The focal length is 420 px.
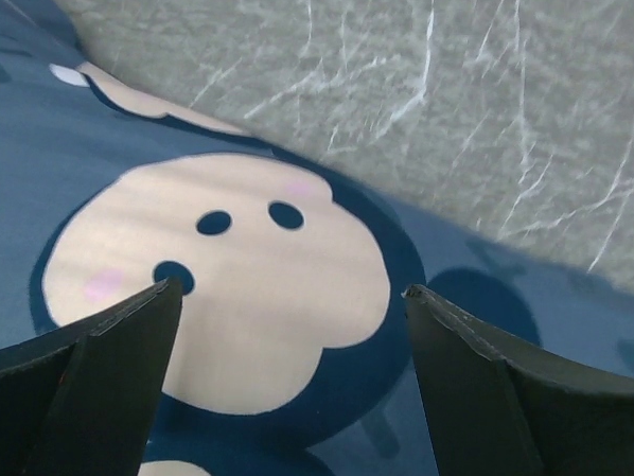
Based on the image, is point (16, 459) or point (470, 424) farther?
point (470, 424)

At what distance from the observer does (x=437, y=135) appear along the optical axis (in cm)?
41.6

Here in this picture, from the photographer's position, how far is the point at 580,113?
44.9 centimetres

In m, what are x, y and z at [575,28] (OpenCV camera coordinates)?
(0.284, -0.231, 0.459)

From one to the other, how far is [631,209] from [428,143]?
238 mm

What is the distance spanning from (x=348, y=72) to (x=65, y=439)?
392 mm

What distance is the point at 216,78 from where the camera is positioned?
0.382 metres

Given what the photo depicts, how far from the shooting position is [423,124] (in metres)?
0.415

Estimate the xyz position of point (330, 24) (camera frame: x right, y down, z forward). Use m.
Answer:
(0.013, -0.210, 0.408)

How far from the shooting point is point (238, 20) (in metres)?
0.392

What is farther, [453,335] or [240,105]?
[240,105]

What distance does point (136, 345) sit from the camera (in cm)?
11.1

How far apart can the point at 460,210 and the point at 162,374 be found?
1.138 ft

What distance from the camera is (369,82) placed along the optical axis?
1.342 feet

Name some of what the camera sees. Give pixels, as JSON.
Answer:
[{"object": "pillowcase", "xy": [480, 303]}]

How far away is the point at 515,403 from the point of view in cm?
7.1

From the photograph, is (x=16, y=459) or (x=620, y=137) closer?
(x=16, y=459)

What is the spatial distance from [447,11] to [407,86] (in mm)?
98
